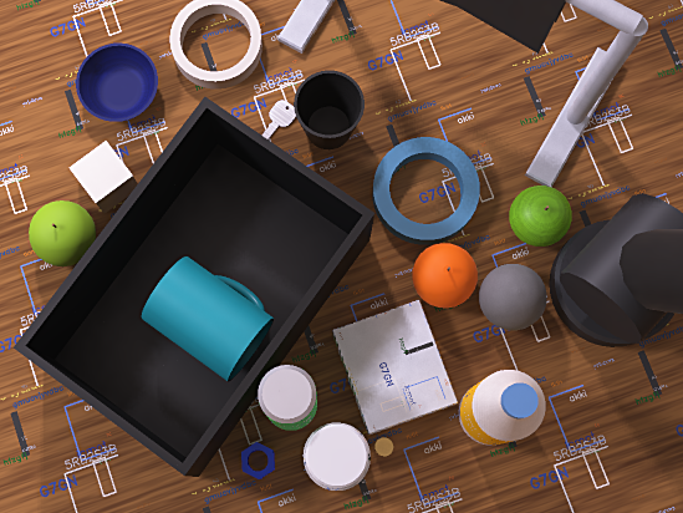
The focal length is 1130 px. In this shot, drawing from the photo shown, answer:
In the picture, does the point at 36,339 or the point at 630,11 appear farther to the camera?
the point at 36,339

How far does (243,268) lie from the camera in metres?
1.176

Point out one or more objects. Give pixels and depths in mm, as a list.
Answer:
- box (393, 367): 1130 mm
- jar (336, 456): 1028 mm
- bowl (117, 82): 1213 mm
- cup (329, 107): 1211 mm

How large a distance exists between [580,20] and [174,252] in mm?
501

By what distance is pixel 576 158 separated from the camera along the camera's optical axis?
120.8 centimetres

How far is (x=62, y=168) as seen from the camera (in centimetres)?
119.7

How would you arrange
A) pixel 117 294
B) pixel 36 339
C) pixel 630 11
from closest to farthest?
pixel 630 11, pixel 36 339, pixel 117 294

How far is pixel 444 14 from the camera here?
1238 mm

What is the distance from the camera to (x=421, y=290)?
3.723ft

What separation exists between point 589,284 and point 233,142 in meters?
0.378

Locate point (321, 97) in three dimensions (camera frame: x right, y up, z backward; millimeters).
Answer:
(-21, 166, -1190)

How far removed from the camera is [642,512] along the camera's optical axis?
1.136m

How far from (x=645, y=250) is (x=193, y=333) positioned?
419mm

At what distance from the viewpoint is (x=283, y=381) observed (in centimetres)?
102.2

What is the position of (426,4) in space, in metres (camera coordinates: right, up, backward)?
(0.091, 0.273, -1.240)

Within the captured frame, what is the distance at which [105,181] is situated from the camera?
3.762 feet

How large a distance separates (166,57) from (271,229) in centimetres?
22.5

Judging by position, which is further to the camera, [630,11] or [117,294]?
[117,294]
